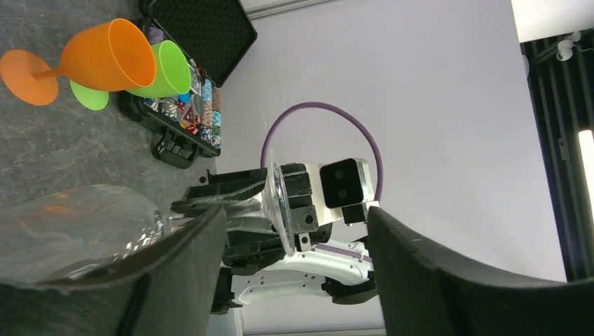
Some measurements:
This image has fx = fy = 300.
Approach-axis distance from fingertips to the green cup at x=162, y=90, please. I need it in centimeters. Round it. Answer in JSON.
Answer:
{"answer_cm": 31}
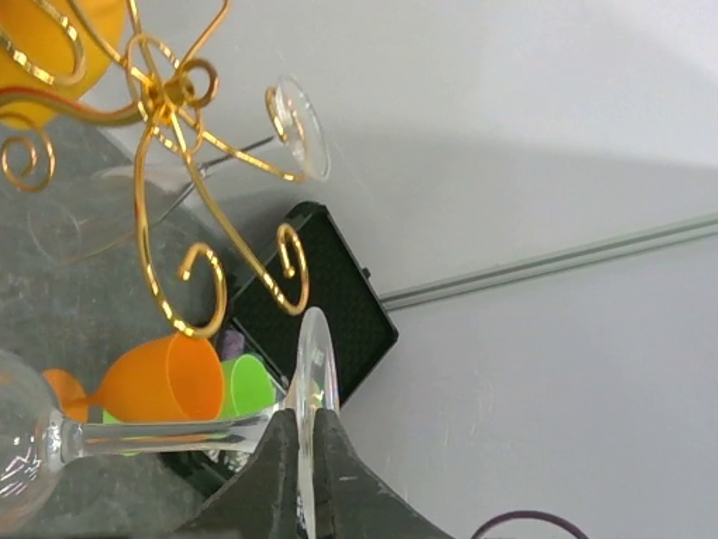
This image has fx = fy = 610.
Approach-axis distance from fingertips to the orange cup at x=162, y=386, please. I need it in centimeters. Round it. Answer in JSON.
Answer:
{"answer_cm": 20}
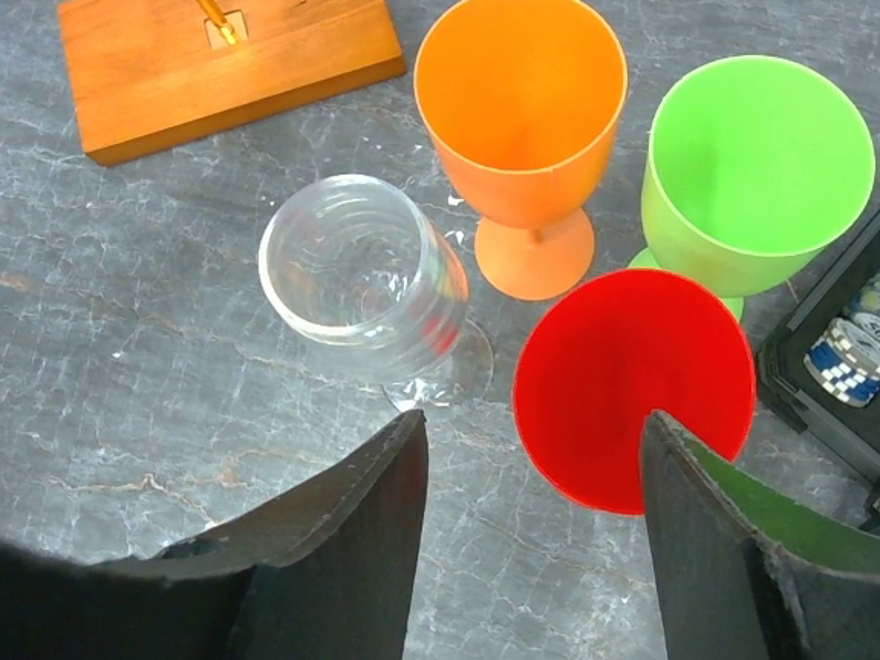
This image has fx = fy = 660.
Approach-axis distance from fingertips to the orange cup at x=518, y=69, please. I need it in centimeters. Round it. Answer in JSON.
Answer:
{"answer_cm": 20}
